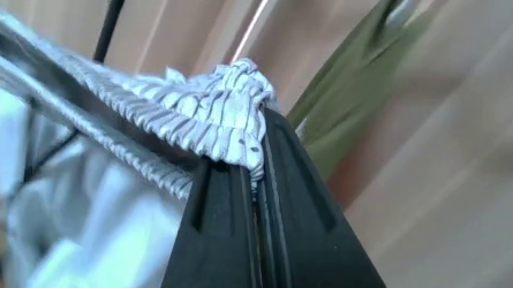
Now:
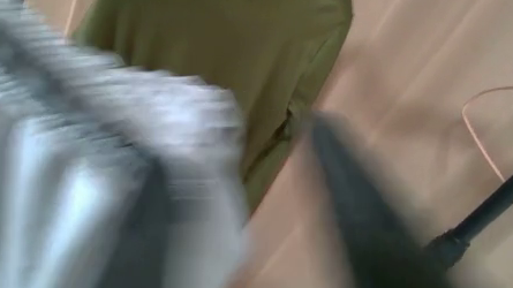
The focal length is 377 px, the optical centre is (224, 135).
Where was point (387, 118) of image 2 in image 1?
[487, 156]
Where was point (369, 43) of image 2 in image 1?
[476, 73]
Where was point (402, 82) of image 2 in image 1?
[510, 119]
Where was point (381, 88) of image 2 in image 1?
[483, 123]
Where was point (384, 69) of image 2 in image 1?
[490, 103]
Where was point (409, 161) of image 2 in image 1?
[508, 206]
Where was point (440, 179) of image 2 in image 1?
out of view
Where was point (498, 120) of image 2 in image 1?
out of view
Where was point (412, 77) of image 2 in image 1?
out of view
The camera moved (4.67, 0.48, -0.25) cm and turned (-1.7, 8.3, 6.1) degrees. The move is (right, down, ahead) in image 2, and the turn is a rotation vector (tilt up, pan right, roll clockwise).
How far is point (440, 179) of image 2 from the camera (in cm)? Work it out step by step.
Same point in image 1: out of view, so can't triangulate
Depth by eye ≈ 68.8 cm
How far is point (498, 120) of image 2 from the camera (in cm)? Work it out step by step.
Same point in image 1: out of view, so can't triangulate
Depth by eye ≈ 60.5 cm
